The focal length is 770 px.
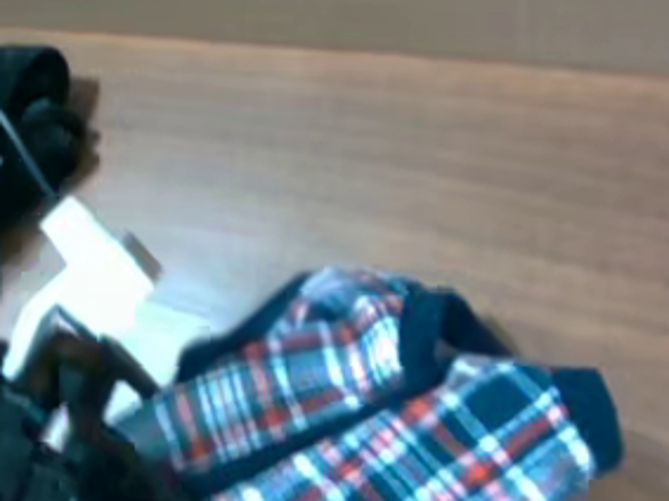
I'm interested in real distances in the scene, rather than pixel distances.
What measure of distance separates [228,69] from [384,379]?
1.124 ft

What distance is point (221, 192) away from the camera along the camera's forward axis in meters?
0.543

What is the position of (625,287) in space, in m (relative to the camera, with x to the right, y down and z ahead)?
(0.149, 0.019, 0.431)

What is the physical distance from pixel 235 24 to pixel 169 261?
21.0 cm

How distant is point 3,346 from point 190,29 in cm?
38.7

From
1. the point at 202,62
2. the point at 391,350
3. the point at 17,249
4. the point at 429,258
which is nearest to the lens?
the point at 391,350

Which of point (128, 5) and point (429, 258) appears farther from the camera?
point (128, 5)

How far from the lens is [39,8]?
69.5cm

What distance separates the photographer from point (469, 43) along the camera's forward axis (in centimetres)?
53.3

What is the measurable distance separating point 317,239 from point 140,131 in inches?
7.84

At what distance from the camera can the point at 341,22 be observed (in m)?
0.563

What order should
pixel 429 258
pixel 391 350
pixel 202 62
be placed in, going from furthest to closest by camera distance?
1. pixel 202 62
2. pixel 429 258
3. pixel 391 350

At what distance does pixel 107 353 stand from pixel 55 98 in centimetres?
33.4

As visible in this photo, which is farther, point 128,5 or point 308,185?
point 128,5

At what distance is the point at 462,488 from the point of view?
1.087ft

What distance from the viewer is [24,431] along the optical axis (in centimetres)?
29.3

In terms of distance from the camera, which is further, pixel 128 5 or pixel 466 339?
pixel 128 5

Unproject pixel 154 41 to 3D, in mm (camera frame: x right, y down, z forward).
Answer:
(-158, -184, 659)

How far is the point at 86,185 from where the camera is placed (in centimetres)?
58.7

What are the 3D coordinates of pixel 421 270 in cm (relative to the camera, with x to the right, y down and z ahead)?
(4.9, 1.2, 46.8)

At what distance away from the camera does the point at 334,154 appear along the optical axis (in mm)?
533

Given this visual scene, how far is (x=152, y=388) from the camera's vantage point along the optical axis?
38.4 cm

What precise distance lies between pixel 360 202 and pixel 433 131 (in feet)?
0.225
